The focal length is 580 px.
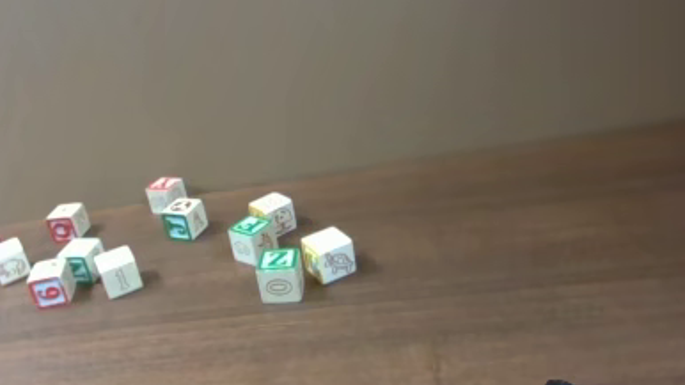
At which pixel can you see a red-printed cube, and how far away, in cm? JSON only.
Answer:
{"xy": [50, 286], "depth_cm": 45.4}

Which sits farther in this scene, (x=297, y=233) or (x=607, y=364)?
(x=297, y=233)

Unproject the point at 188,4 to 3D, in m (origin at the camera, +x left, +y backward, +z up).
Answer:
(0.149, -0.544, 0.183)

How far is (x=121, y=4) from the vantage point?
536 mm

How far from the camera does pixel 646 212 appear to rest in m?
0.49

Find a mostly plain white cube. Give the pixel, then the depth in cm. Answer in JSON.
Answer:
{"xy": [116, 272], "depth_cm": 45.4}

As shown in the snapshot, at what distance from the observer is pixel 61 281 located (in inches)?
17.82

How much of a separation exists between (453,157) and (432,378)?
0.32m

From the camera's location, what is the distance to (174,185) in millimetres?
587

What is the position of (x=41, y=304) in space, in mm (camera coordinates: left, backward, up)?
(256, -458, -96)

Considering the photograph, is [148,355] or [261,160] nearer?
[148,355]

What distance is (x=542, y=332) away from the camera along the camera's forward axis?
37.6cm

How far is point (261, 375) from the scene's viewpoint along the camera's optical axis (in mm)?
364

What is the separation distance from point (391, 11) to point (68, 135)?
36.0cm

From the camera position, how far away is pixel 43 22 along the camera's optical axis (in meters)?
0.53

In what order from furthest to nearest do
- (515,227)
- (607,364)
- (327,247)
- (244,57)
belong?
1. (244,57)
2. (515,227)
3. (327,247)
4. (607,364)

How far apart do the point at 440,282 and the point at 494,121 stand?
0.833 ft

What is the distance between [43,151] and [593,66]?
57.9 cm

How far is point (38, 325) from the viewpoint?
436 millimetres
